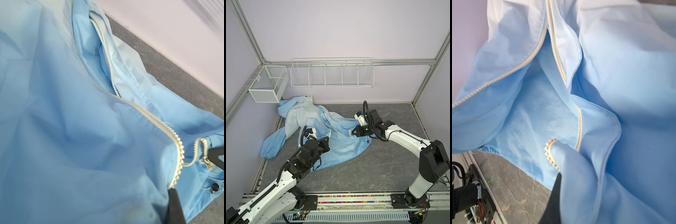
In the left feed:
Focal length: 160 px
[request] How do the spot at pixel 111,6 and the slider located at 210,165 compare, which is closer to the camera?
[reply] The slider located at 210,165.
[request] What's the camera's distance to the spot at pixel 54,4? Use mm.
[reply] 300 millimeters.
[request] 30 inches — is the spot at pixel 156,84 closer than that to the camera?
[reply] Yes.
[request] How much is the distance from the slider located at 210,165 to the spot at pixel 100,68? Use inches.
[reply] 10.3 inches.
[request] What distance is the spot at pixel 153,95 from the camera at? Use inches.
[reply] 12.6 inches.
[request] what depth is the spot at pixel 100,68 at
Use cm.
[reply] 33.0 centimeters.
